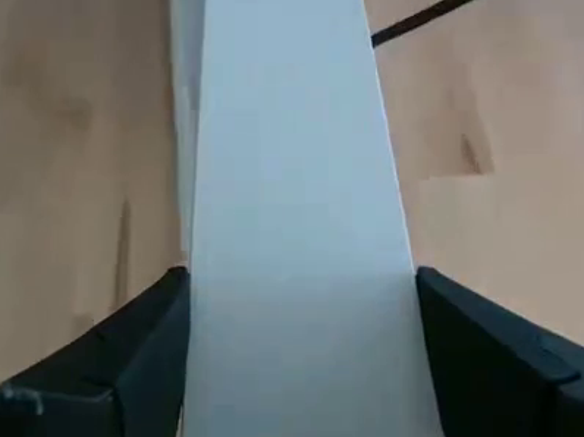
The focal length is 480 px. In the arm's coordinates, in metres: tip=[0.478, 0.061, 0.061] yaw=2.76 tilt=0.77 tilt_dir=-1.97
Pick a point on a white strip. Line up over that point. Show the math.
White strip: at (311, 395)
Where the gripper would land: (305, 292)
Gap right in the image ≈ -0.001 m
Gap up in the image ≈ -0.023 m
Image right, in the arm's axes = (cos(yaw), sin(yaw)) = (cos(2.76), sin(2.76)) = (-0.928, 0.372)
Image up, in the arm's axes = (-sin(yaw), cos(yaw)) = (-0.372, -0.928)
Move = gap right × image right + gap up × image up = -0.001 × (-0.928, 0.372) + (-0.023) × (-0.372, -0.928) = (0.009, 0.021) m
New position = tip + move = (0.478, 0.061) + (0.009, 0.021) = (0.487, 0.082) m
Length of the move = √(0.009² + 0.021²) = 0.023 m
Lined up before the move (within 0.02 m)? 0.023 ≥ 0.02, so no
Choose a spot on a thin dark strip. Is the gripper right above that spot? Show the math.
Thin dark strip: at (396, 31)
Where the gripper would land: (305, 292)
Gap right in the image ≈ 0.057 m
Gap up in the image ≈ 0.148 m
Image right, in the arm's axes = (cos(yaw), sin(yaw)) = (cos(2.76), sin(2.76)) = (-0.928, 0.372)
Image up, in the arm's axes = (-sin(yaw), cos(yaw)) = (-0.372, -0.928)
Move = gap right × image right + gap up × image up = 0.057 × (-0.928, 0.372) + 0.148 × (-0.372, -0.928) = (-0.108, -0.116) m
New position = tip + move = (0.478, 0.061) + (-0.108, -0.116) = (0.370, -0.055) m
Length of the move = √((-0.108)² + (-0.116)²) = 0.158 m
Lined up (within 0.02 m)? 0.158 ≥ 0.02, so no
